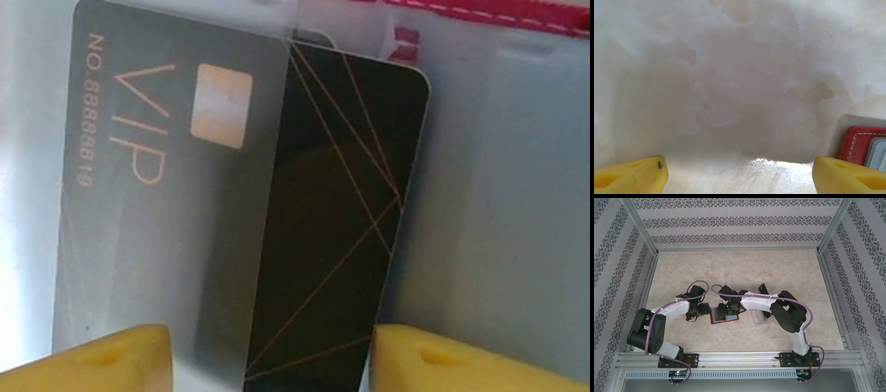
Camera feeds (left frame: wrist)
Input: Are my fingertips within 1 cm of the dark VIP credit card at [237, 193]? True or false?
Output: False.
